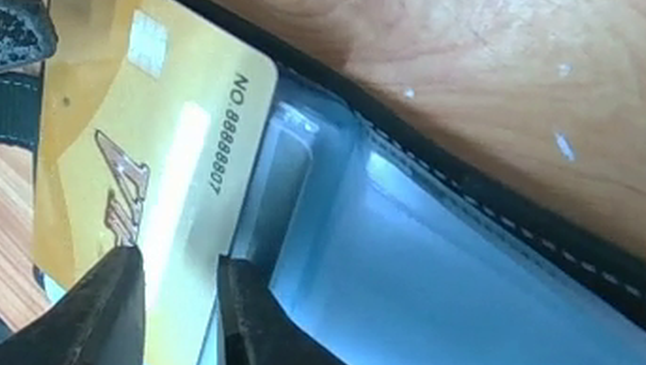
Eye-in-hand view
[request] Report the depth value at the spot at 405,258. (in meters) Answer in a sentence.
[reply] Relative to the camera, the spot at 405,258 sits at a depth of 0.134 m.
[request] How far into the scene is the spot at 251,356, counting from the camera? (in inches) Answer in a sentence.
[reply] The estimated depth of the spot at 251,356 from the camera is 3.7 in.
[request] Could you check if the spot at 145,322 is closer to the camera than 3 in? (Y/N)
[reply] N
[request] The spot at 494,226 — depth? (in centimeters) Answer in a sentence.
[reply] From where the picture was taken, the spot at 494,226 is about 12.5 cm away.
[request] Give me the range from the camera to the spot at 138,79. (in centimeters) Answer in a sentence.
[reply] The range from the camera to the spot at 138,79 is 15.1 cm.
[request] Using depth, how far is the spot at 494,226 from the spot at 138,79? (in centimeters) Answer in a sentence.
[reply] Measured in 3D, the distance from the spot at 494,226 to the spot at 138,79 is 7.1 cm.
